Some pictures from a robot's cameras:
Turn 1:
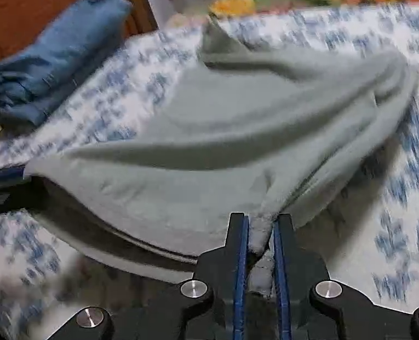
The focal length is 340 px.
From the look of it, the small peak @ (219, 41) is 395mm from the camera.
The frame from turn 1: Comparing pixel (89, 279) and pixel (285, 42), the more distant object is pixel (285, 42).
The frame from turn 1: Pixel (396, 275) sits 166mm from the camera.
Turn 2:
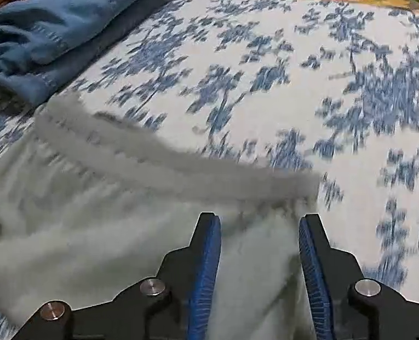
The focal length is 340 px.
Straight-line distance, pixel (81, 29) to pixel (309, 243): 337mm.
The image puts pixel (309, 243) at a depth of 103mm.
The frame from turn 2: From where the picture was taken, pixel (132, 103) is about 306mm away.
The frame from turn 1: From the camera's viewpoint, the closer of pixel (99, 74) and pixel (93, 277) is pixel (93, 277).
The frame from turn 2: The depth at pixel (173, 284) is 87mm.
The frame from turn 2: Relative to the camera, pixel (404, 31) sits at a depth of 286mm.
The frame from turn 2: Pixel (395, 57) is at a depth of 264mm.
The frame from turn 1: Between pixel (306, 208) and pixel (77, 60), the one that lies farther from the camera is pixel (77, 60).
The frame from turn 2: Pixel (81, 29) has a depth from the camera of 334mm.
